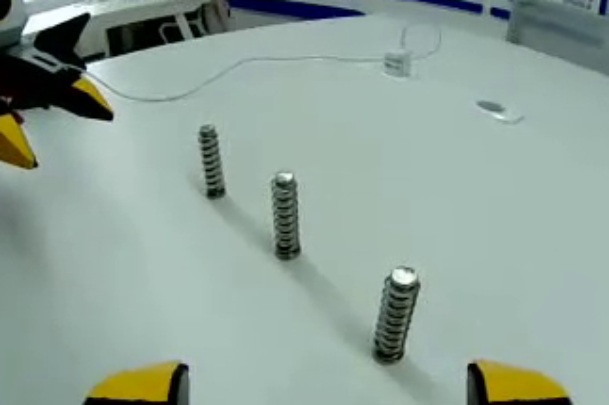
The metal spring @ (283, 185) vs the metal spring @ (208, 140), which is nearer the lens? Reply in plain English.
Of the metal spring @ (283, 185) and the metal spring @ (208, 140), the one in front from the camera's view is the metal spring @ (283, 185).
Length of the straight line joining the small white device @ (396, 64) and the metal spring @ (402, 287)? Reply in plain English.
distance from the small white device @ (396, 64) to the metal spring @ (402, 287) is roughly 48.6 centimetres
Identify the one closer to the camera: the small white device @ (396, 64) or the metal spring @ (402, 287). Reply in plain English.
Looking at the small white device @ (396, 64) and the metal spring @ (402, 287), the camera sits closer to the metal spring.
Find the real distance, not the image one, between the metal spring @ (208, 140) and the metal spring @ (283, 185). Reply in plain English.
Taking depth into account, the metal spring @ (208, 140) and the metal spring @ (283, 185) are 9.4 centimetres apart.
